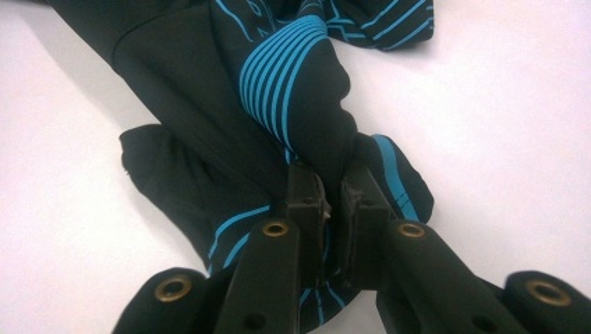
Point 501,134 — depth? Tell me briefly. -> Roughly 15.6cm.
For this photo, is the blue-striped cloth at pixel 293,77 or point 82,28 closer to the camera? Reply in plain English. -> The blue-striped cloth at pixel 293,77, by the look of it.
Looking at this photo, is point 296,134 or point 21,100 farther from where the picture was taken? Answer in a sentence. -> The more distant is point 21,100.
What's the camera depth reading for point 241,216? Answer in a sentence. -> I'd say 10.7cm.
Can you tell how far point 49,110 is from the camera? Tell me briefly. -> Looks like 17.6cm.
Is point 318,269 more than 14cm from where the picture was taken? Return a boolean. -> false
